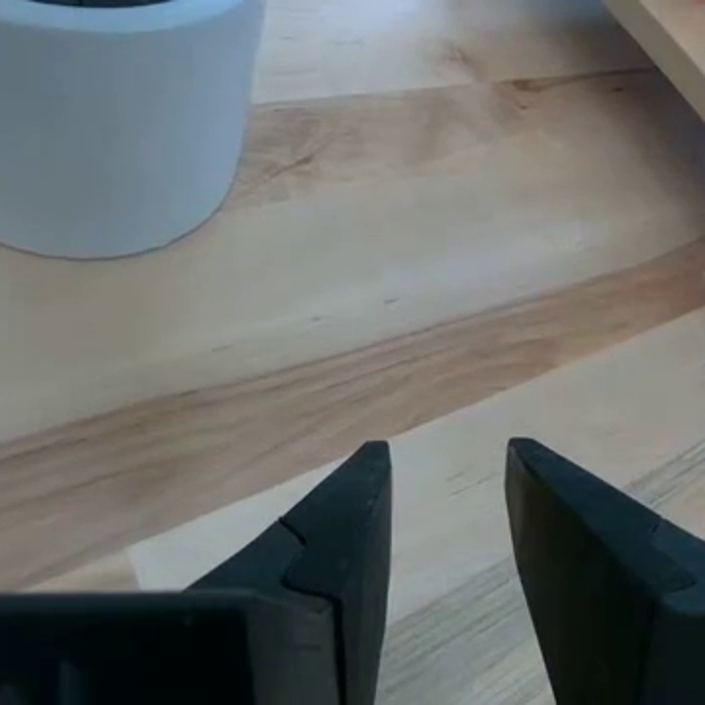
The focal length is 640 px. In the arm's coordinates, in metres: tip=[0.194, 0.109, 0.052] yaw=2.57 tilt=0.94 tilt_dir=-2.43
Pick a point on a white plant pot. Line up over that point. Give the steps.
White plant pot: at (67, 108)
Going straight down, the gripper lands at: (344, 553)
Offset right in the image: about -0.078 m
Offset up in the image: about 0.071 m
Image right, in the arm's axes = (cos(yaw), sin(yaw)) = (cos(2.57), sin(2.57)) = (-0.841, 0.541)
Image up, in the arm's axes = (-sin(yaw), cos(yaw)) = (-0.541, -0.841)
Move = offset right * image right + offset up * image up = -0.078 * (-0.841, 0.541) + 0.071 * (-0.541, -0.841) = (0.027, -0.102) m
Target = tip + move = (0.194, 0.109) + (0.027, -0.102) = (0.221, 0.007) m
Distance to move = sqrt(0.027^2 + (-0.102)^2) = 0.106 m
Already lined up (within 0.02 m)? 0.106 >= 0.02, so no
